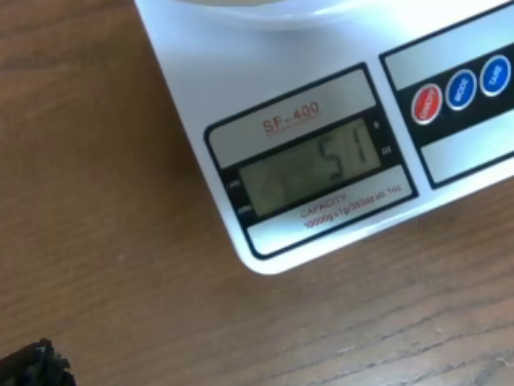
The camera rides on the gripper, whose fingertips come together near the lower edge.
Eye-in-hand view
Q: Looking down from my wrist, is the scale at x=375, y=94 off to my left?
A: no
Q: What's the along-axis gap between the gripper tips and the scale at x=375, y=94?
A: 4.9 inches
